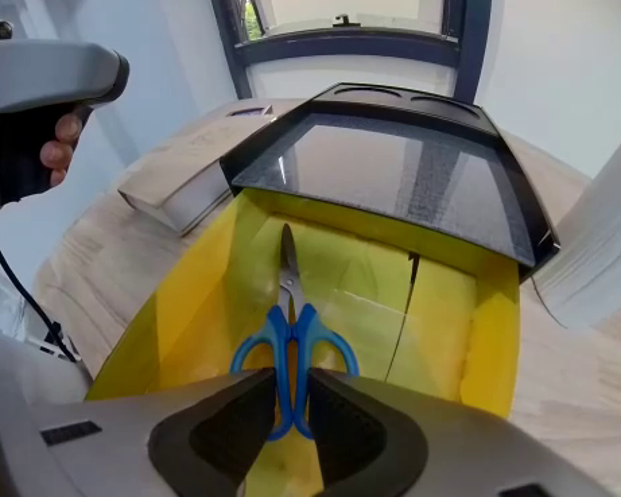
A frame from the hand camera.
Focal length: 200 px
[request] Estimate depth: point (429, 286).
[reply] 13.6 centimetres
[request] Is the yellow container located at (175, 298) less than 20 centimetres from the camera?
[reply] yes
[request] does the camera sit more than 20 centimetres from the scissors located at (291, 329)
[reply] no
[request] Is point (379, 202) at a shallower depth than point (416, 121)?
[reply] yes
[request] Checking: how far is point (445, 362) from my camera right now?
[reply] 10.4 centimetres
